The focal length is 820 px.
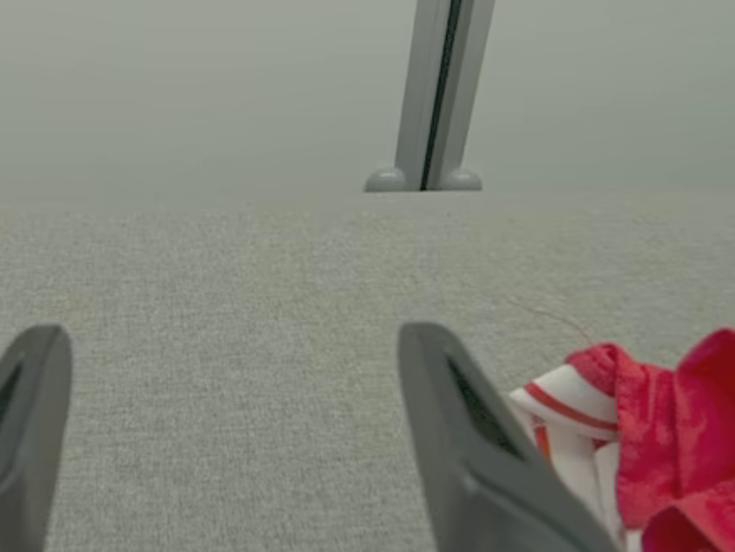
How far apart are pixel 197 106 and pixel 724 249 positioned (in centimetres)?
46.1

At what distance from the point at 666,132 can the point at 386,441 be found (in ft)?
2.165

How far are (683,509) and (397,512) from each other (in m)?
0.075

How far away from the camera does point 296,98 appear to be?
734mm

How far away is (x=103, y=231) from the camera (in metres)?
0.373

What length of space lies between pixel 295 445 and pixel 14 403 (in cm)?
17.3

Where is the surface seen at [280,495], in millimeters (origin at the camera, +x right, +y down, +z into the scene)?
(-25, 63, 235)

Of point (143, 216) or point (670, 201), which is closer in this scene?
point (143, 216)

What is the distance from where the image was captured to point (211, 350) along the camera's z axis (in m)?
0.292

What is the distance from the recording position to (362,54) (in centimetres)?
72.6

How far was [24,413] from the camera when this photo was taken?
0.083m

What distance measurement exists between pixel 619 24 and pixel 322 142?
0.915 ft

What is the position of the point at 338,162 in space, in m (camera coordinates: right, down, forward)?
(-0.028, -0.105, 0.775)

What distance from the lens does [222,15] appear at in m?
0.683

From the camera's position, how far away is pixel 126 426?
0.830 feet

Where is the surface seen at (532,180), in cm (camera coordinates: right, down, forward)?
(15.6, -9.1, 82.9)

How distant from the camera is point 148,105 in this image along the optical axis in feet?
2.321

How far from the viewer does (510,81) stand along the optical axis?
771mm

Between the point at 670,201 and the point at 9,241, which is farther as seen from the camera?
the point at 670,201
